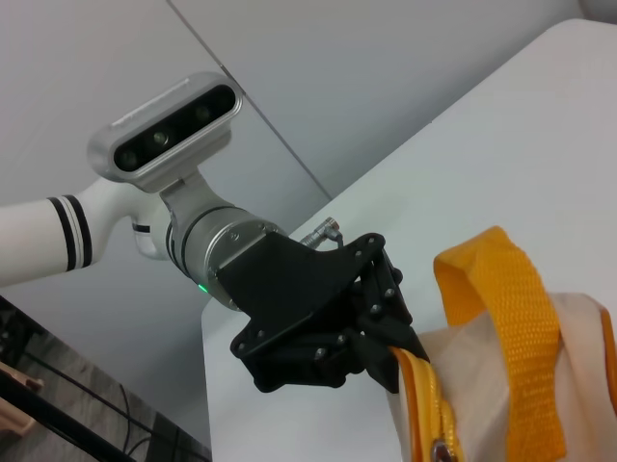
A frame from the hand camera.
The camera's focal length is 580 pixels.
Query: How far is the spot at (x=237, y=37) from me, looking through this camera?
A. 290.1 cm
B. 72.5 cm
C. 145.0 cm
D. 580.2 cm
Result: B.
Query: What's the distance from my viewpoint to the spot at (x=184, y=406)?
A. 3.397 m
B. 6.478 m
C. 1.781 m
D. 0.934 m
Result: D.
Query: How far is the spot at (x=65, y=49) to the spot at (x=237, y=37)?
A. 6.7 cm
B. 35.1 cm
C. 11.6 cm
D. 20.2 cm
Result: D.
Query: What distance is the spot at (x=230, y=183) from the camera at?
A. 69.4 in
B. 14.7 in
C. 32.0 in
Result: C.
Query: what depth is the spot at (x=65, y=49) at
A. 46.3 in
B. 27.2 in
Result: B.
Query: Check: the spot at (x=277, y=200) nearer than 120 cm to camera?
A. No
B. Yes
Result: B.
